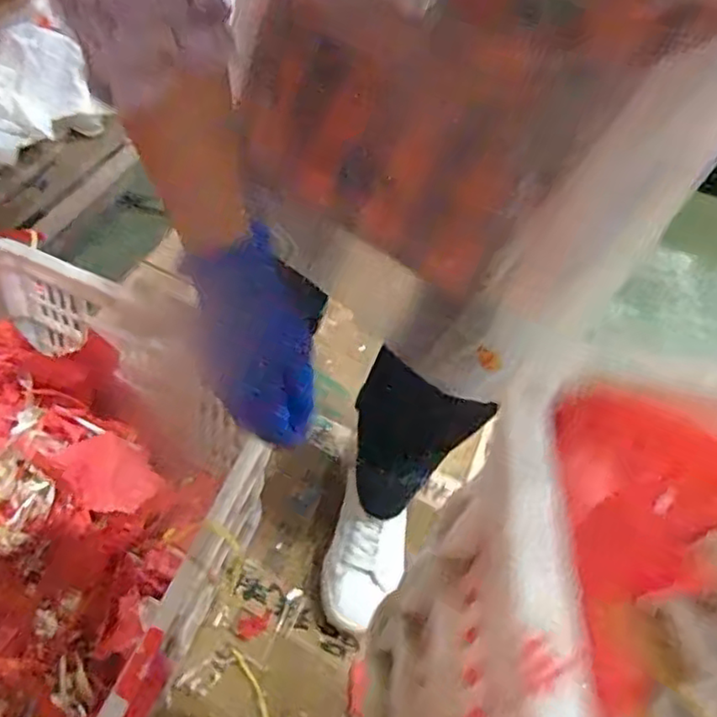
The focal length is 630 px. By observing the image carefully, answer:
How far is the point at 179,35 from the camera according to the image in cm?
29.4

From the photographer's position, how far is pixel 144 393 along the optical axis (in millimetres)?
780

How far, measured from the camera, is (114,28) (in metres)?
0.281

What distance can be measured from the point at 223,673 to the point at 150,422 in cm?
30.0

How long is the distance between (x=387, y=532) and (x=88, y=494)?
1.246ft

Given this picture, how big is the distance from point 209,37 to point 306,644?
0.712m

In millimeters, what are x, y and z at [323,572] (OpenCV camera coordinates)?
(-57, 262, 840)

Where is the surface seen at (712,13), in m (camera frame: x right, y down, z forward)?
(0.199, -0.204, 0.382)

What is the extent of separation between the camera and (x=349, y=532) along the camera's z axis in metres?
0.833

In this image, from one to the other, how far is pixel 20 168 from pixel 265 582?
67.1 centimetres

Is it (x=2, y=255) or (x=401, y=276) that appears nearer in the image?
(x=2, y=255)

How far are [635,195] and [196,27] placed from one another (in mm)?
353

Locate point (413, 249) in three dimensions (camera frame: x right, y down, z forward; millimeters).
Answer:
(44, -105, 582)

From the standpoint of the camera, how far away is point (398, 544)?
0.855 m

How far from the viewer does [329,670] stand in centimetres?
79.3

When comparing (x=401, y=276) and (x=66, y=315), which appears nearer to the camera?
(x=66, y=315)

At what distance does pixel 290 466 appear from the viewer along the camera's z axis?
0.912m

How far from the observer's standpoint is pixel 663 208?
20.27 inches

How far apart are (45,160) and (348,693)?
81.7 centimetres

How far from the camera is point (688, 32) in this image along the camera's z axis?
0.389m
